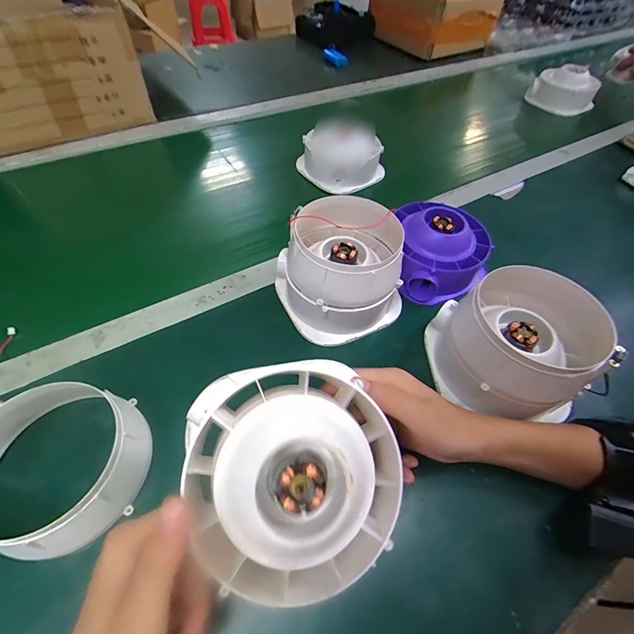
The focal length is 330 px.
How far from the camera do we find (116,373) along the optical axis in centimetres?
33.7

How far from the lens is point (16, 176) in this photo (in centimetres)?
59.0

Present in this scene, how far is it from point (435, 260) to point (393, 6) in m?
0.896

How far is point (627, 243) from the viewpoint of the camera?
48.5 centimetres

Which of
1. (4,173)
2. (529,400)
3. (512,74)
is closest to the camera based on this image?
(529,400)

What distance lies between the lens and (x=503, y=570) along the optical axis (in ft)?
0.852

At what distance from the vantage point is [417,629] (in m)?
0.239

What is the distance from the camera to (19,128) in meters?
0.534

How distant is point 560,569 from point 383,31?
1227 millimetres

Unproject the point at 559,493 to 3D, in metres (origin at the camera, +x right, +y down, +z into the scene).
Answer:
(0.207, 0.151, 0.285)

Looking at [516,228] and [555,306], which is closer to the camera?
[555,306]

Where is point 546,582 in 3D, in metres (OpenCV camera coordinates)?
(0.176, 0.203, 0.255)

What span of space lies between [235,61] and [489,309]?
35.58 inches

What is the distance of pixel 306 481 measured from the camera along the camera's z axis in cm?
18.0

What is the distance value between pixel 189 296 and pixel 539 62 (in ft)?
4.401

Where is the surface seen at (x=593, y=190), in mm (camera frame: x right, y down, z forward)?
(471, -216, 569)

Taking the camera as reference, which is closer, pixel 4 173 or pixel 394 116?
pixel 4 173

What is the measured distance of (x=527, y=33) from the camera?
107.0 cm

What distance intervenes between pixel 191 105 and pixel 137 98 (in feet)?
1.027

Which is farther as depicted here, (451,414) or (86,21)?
(86,21)

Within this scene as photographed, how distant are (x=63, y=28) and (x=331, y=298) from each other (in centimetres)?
58.6

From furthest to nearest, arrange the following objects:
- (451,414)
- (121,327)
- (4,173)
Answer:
(4,173) → (121,327) → (451,414)

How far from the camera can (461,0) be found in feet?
2.678
